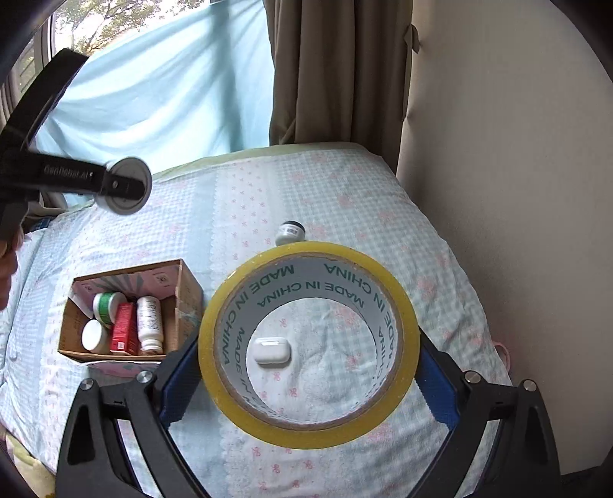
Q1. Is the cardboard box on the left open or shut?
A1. Open at the top

Q2. What's the distance from my viewpoint to point (172, 254)? No need to be exact.
A2. 48 cm.

Q3. quick q: point (404, 252) farther from cam than the white earbud case at (272, 349)? Write 1 for yes and 0 for no.
A3. 1

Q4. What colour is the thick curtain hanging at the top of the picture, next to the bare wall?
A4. The thick curtain is greyish brown.

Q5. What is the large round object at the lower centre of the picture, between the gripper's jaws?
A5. It is a roll of tape.

Q6. how far between the open cardboard box at (184, 284) and the point at (107, 305)
No need to be exact.
A6. 19 cm.

